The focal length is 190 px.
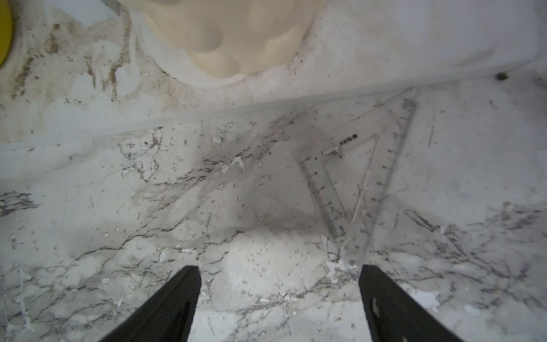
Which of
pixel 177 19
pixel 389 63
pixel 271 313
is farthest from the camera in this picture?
pixel 271 313

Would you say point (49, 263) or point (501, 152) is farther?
point (49, 263)

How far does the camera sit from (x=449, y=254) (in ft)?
0.386

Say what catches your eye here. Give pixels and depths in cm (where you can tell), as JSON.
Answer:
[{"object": "cream pot", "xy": [237, 38], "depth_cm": 7.7}, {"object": "clear triangular set square", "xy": [385, 178]}]

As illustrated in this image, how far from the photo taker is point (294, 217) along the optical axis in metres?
0.124

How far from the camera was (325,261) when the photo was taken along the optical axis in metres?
0.124

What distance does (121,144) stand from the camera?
132mm

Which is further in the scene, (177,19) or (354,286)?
(354,286)

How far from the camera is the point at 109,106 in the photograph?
0.378 ft

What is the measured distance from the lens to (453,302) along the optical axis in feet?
0.387

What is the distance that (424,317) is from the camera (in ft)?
0.206

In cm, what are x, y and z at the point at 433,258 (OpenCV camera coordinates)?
(9.8, 5.1, 11.8)

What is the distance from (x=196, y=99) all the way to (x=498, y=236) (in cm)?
19.6

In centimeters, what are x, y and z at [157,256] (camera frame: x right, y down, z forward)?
(-8.1, 5.6, 13.2)

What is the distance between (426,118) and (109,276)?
9.15 inches

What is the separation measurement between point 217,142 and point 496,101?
171mm

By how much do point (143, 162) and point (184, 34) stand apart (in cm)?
9.4

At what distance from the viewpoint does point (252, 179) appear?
126 mm
